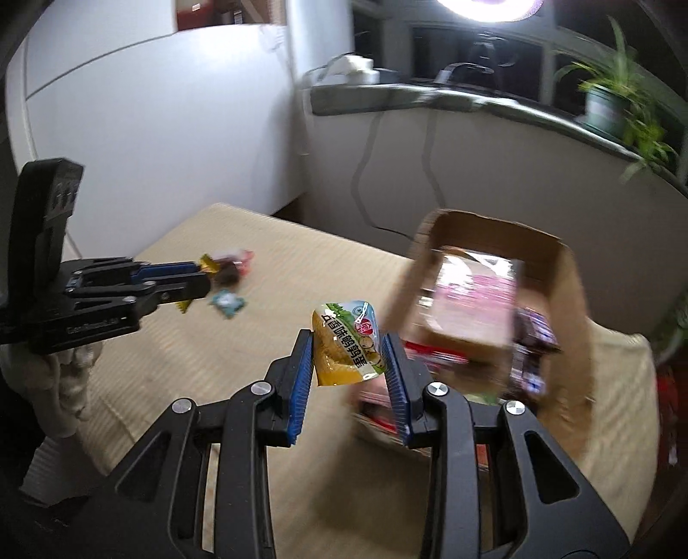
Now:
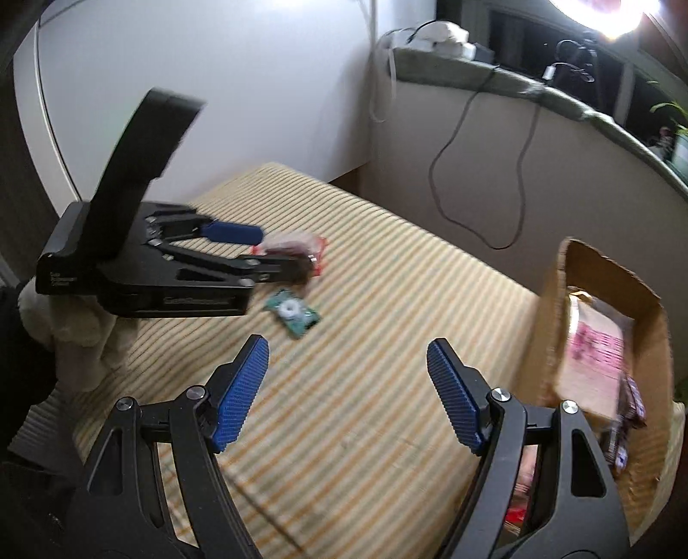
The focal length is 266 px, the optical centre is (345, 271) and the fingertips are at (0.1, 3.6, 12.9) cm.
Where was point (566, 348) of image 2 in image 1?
[436, 292]
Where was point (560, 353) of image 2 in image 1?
[431, 298]
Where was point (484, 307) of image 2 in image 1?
[373, 279]
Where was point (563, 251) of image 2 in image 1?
[430, 220]
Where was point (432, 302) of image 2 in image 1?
[332, 282]
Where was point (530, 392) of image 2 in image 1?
[404, 335]
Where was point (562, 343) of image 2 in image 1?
[432, 289]
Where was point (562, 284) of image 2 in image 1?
[425, 244]
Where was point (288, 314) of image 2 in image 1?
[224, 303]
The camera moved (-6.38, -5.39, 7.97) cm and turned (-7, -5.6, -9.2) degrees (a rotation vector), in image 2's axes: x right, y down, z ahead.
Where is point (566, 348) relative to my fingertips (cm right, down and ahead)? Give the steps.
In image 1: (436, 292)
Lens distortion: too large to triangulate
Depth ≈ 14.8 cm
Right of the camera ≈ 17.5 cm
Down from the camera ≈ 6.1 cm
Offset = (right, down, depth) − fingertips = (17.5, 6.1, 14.8) − (0.1, 3.6, 12.9) = (17.4, 2.5, 1.9) cm
Between the fingers? no
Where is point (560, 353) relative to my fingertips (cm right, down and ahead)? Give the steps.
In image 1: (431, 298)
Lens distortion: too large to triangulate
Depth ≈ 15.0 cm
Right of the camera ≈ 17.0 cm
Down from the camera ≈ 6.5 cm
Offset = (right, down, depth) − fingertips = (17.0, 6.5, 15.0) − (0.1, 3.6, 12.9) = (16.9, 2.9, 2.1) cm
Between the fingers? no
